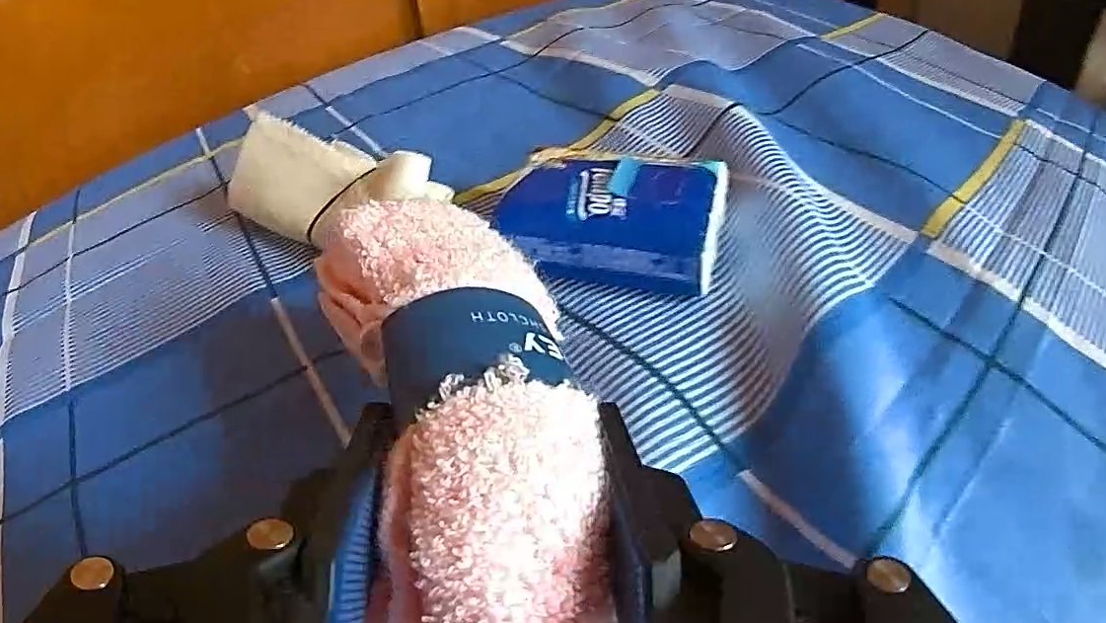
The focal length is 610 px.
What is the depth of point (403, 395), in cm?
10.5
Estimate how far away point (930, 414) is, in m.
0.132
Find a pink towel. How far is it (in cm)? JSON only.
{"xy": [493, 589], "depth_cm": 7.7}
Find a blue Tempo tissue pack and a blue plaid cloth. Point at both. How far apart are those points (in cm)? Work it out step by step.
Blue Tempo tissue pack: pixel (620, 220), depth ≈ 19.0 cm
Blue plaid cloth: pixel (976, 345), depth ≈ 14.6 cm
Difference across the image ≈ 12.0 cm
Depth difference = 19.0 - 14.6 = 4.4 cm
Total distance = √(difference across the image² + depth difference²) = √(12.0² + 4.4²) = 12.8 cm
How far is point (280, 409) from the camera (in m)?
0.178
